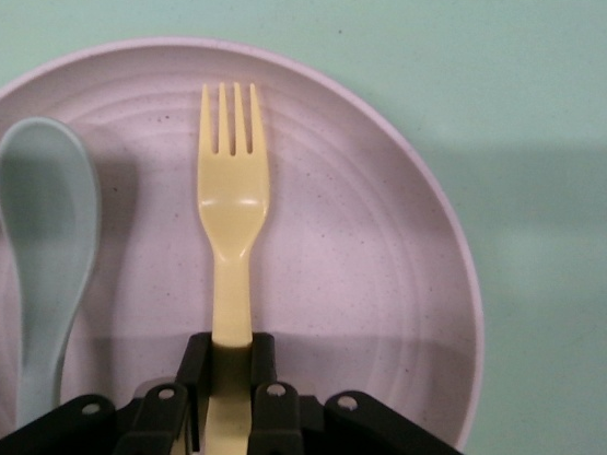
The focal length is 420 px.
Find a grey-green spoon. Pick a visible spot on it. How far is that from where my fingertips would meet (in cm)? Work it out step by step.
Where the fingertips would meet: pixel (231, 358), depth ~ 16.4 cm
Grey-green spoon: pixel (43, 236), depth ~ 14.0 cm
Ahead = object depth - fingertip depth = 14.0 - 16.4 = -2.4 cm
Right of the fingertips ~ -6.1 cm
Down from the fingertips ~ -4.9 cm
Straight-line distance = sqrt(ahead**2 + right**2 + down**2) = sqrt((-2.4)**2 + (-6.1)**2 + (-4.9)**2) = 8.2 cm
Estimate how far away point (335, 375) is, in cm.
16.0
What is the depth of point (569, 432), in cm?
16.1
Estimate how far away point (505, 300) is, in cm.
15.8
